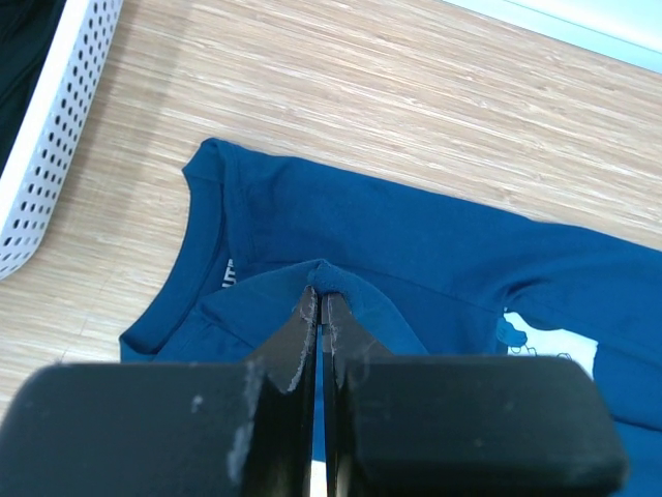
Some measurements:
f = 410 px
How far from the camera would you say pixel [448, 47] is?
35.9 centimetres.
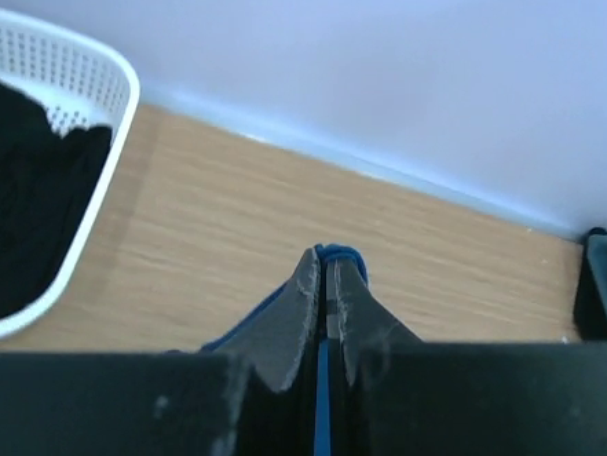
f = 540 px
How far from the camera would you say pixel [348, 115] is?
72.4 centimetres.
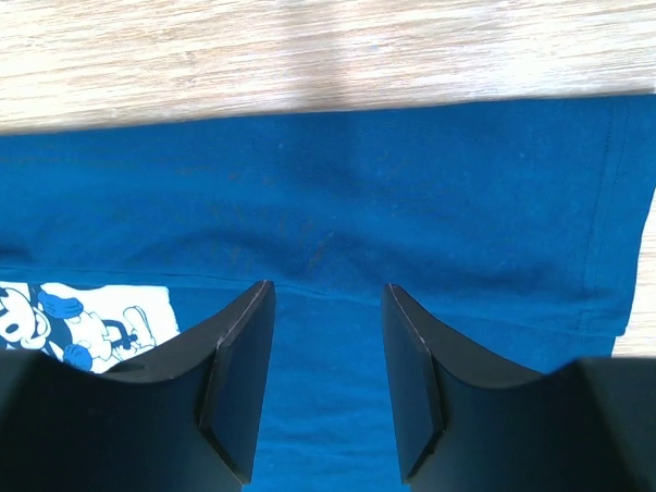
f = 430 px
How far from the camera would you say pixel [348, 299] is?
25.6 centimetres.
